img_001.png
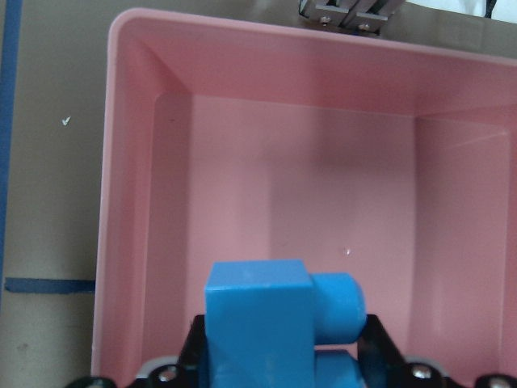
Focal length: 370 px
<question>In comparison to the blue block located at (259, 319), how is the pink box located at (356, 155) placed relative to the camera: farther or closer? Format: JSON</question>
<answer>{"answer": "farther"}</answer>
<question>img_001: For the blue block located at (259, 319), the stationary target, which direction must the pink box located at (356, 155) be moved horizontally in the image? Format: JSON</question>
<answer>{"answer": "left"}</answer>
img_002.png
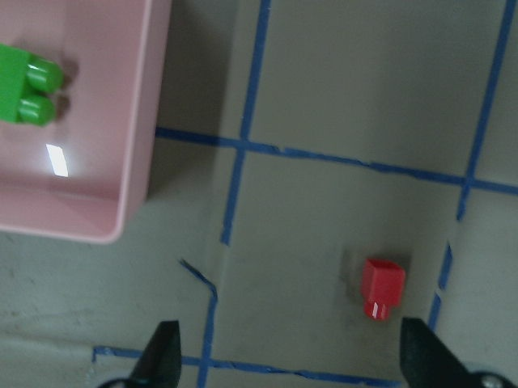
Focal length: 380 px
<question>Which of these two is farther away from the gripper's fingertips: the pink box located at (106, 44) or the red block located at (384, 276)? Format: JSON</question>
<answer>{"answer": "pink box"}</answer>
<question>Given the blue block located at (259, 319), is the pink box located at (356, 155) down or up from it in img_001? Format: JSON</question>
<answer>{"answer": "up"}</answer>
